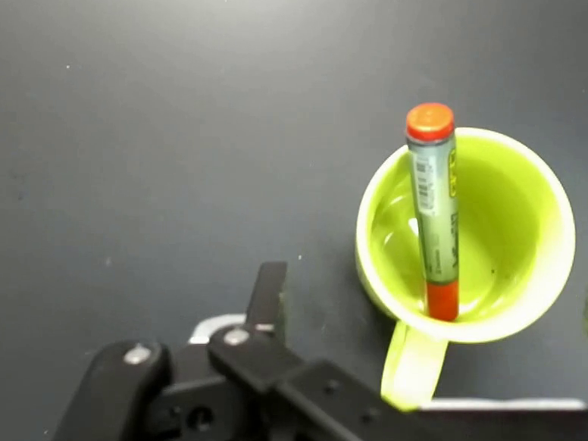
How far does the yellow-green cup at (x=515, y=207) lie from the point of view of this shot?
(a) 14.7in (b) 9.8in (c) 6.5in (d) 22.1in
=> b
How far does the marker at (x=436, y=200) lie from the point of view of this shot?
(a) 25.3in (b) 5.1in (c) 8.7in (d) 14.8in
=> c
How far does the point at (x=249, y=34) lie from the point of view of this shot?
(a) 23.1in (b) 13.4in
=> b
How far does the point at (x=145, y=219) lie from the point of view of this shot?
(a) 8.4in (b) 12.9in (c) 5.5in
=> b
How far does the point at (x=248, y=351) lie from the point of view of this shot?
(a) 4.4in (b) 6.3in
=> a
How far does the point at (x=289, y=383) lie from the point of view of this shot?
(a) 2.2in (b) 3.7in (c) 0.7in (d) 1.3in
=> b
